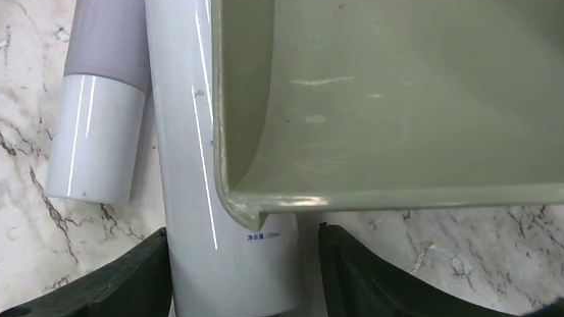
Q1. Scanning the photo from top to bottom, which of the white tube at 235,278 or the lavender-and-white tube at 102,89 would you reach first?
A1. the lavender-and-white tube

Q2. Working left-to-right across the frame, which of the white tube at 235,278 and the lavender-and-white tube at 102,89 gets handled last, the white tube at 235,278 or the lavender-and-white tube at 102,89?
A2. the white tube

Q3. Which arrow key, left or right, moves a cursor on this image from the lavender-and-white tube at 102,89 toward the white tube at 235,278?
A3. right

